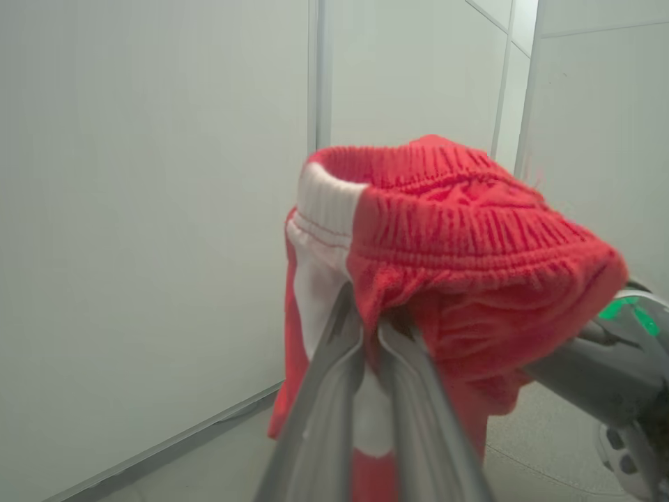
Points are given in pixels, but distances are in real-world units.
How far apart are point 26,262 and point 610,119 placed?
53.53 inches

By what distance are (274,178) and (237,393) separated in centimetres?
49.9

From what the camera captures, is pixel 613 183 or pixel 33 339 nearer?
pixel 33 339

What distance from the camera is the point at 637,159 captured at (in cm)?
86.7

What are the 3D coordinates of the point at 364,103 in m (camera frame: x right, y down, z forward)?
(0.073, -0.367, 0.835)

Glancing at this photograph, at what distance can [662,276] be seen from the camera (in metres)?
0.88

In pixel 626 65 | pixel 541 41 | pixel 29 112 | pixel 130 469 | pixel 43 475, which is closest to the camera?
pixel 29 112

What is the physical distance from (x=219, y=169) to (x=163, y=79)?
16.5cm

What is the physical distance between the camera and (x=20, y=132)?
0.46 meters

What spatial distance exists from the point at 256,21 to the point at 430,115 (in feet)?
1.96

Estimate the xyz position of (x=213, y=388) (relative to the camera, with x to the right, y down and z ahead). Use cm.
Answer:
(-25.8, 29.6, 76.9)

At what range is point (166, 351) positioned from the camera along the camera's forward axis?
0.67m

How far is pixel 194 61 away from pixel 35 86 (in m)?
0.22

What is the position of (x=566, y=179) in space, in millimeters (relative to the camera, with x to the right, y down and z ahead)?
(751, -231, 1014)

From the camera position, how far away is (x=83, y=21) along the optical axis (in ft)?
1.52

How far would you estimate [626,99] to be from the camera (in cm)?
85.7

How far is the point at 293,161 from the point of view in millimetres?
761

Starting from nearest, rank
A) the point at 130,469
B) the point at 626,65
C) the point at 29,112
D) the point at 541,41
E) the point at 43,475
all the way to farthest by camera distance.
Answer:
the point at 29,112, the point at 43,475, the point at 130,469, the point at 626,65, the point at 541,41

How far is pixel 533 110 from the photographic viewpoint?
1.04m

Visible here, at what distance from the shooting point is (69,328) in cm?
55.3

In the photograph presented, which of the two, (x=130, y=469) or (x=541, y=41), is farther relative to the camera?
(x=541, y=41)

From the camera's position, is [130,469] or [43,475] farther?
[130,469]

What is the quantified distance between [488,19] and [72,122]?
1205 mm
